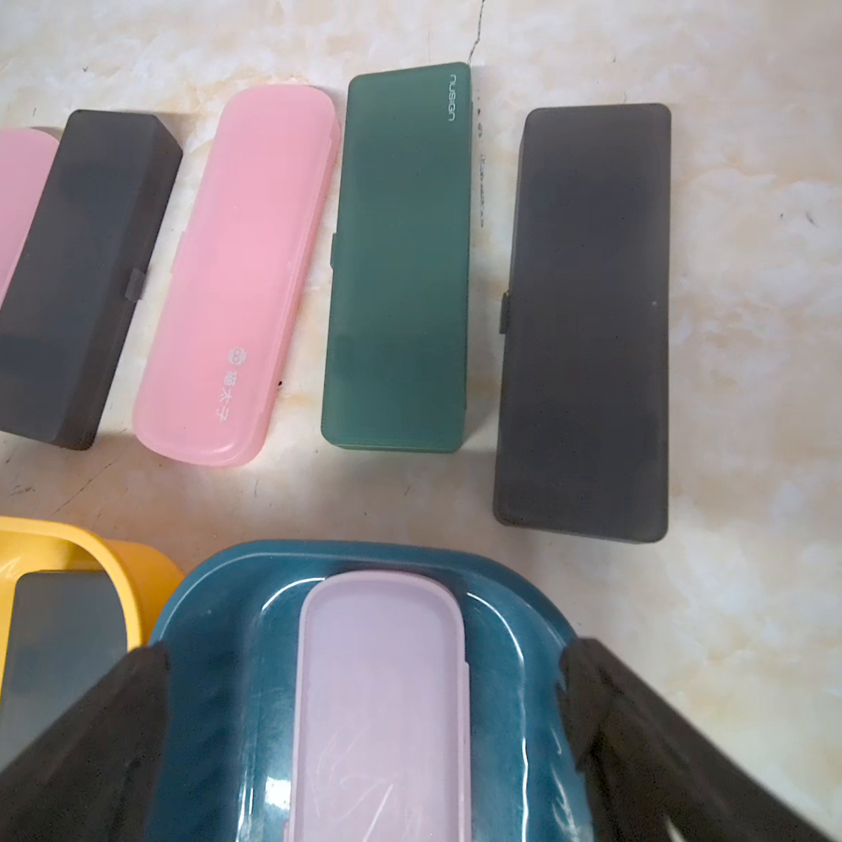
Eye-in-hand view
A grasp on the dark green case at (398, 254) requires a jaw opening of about 0.074 metres.
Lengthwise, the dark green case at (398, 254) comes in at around 0.205 metres.
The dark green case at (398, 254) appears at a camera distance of 0.250 metres.
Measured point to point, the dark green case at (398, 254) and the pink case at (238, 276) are 0.094 metres apart.
